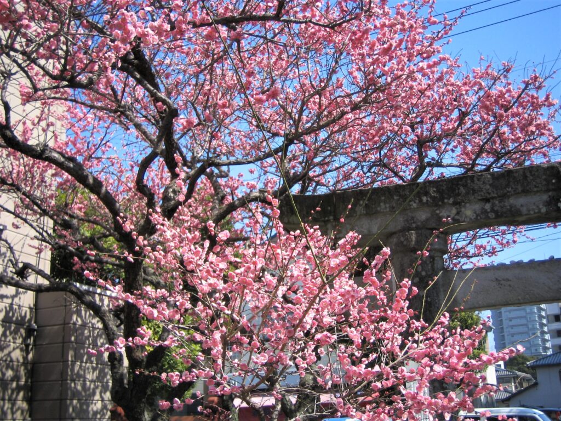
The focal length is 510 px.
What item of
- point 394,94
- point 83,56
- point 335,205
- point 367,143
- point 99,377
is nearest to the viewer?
point 335,205

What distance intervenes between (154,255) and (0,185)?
3587 millimetres

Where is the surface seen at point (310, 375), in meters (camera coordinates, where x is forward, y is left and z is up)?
(5.08, -0.30, -1.64)

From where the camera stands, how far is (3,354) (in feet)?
28.8

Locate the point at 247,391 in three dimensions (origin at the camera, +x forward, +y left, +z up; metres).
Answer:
(3.06, 0.20, -1.09)

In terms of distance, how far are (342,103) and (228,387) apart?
16.2 feet

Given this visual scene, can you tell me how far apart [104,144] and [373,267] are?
6598 mm

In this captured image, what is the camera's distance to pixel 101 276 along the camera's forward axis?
34.2 feet

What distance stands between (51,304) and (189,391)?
4697 mm

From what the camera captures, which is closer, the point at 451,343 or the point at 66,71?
the point at 451,343

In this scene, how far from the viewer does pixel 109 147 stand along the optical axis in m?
9.02

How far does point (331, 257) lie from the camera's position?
10.9 ft

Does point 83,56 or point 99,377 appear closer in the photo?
point 83,56

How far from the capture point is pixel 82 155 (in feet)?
30.8

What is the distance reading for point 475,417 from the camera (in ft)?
35.4

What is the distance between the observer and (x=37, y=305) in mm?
9672

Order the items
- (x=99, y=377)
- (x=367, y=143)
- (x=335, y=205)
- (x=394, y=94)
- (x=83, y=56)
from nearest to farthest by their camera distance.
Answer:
(x=335, y=205) → (x=83, y=56) → (x=394, y=94) → (x=367, y=143) → (x=99, y=377)

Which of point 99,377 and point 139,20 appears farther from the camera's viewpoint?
point 99,377

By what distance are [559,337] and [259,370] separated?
2518 inches

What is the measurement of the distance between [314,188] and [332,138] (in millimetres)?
979

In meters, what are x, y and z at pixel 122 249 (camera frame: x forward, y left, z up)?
(10.95, 3.39, -0.84)

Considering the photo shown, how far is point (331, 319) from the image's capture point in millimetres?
3307

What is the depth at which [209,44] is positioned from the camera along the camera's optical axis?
622cm
